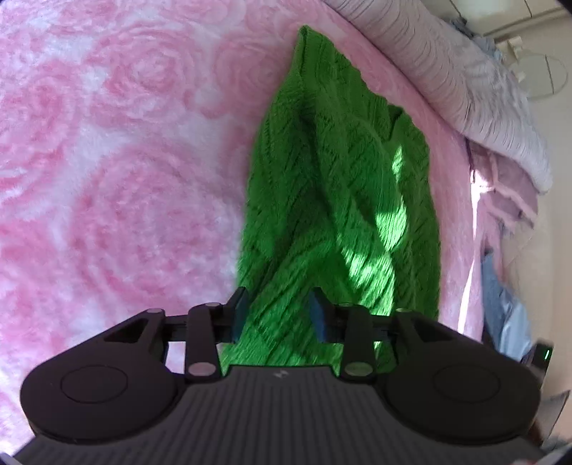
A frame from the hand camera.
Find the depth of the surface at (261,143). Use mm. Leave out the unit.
229
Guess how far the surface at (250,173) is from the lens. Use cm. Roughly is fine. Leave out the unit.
24
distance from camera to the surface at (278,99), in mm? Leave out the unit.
246
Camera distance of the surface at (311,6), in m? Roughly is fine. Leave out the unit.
0.35
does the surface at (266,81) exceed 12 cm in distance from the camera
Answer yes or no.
Yes
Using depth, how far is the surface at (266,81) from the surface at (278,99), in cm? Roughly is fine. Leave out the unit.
4
